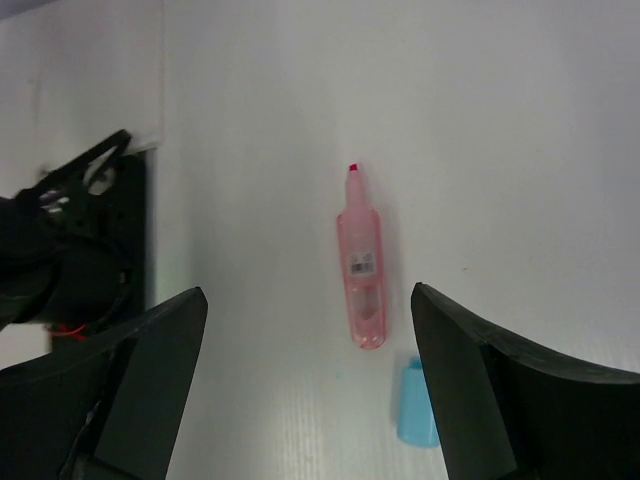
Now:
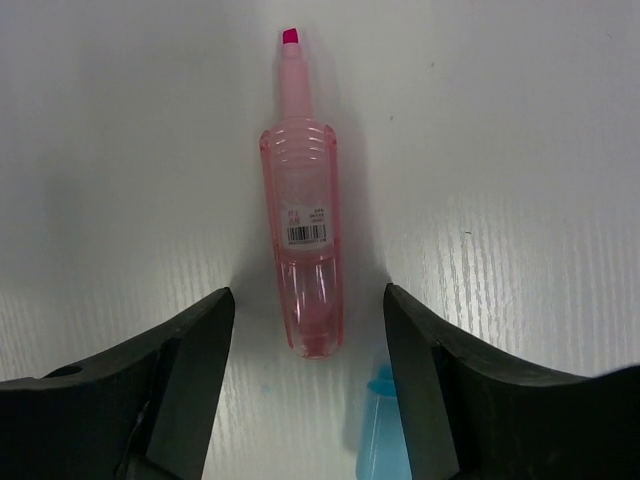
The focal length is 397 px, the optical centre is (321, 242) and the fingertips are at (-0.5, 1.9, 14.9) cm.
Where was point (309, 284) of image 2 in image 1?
[363, 299]
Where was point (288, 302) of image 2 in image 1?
[352, 311]
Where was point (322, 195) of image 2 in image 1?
[370, 246]
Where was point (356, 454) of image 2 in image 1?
[397, 423]
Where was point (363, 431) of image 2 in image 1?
[402, 404]
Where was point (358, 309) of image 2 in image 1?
[396, 318]
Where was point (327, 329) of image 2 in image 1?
[375, 328]
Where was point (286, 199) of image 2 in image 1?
[350, 249]
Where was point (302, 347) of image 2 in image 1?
[360, 340]
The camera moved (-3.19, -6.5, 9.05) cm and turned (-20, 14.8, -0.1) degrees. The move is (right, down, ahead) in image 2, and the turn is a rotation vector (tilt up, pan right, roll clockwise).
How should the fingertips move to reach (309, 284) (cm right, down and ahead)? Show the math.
Same point in image 1: (363, 299)
Lens distortion: small
Corrected for the turn = (363, 299) rotated by (20, -14.8, 0.1) degrees = (259, 158)
Disparity in y = 158 - 284 = -126 px
Pixels from centre = 158 - 242 = -84 px
Depth = (focal length * move down - pixels from centre * move ahead) / disparity = (397 * (-6.5) - (-84) * 9.05) / (-126) = (-2580.5 - (-760.2)) / (-126) = -1820.3 / (-126) = 14.4 cm
Right of the camera = (x - centre x) * depth / focal length = (309 - 321) * 14.4 / 397 = -0.4 cm
Down from the camera = (y - centre y) * depth / focal length = (284 - 242) * 14.4 / 397 = 1.5 cm
From the fingertips = (right, down, depth) - fingertips = (-0.4, 1.5, 14.4) - (-0.5, 1.9, 14.9) = (0.1, -0.4, -0.5) cm
Between the fingers? yes
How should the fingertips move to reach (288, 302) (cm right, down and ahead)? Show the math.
Same point in image 1: (352, 311)
Lens distortion: small
Corrected for the turn = (352, 311) rotated by (20, -14.8, 0.1) degrees = (248, 170)
Disparity in y = 170 - 302 = -132 px
Pixels from centre = 170 - 242 = -72 px
Depth = (focal length * move down - pixels from centre * move ahead) / disparity = (397 * (-6.5) - (-72) * 9.05) / (-132) = (-2580.5 - (-651.6)) / (-132) = -1928.9 / (-132) = 14.6 cm
Right of the camera = (x - centre x) * depth / focal length = (288 - 321) * 14.6 / 397 = -1.2 cm
Down from the camera = (y - centre y) * depth / focal length = (302 - 242) * 14.6 / 397 = 2.2 cm
From the fingertips = (right, down, depth) - fingertips = (-1.2, 2.2, 14.6) - (-0.5, 1.9, 14.9) = (-0.7, 0.3, -0.3) cm
Between the fingers? yes
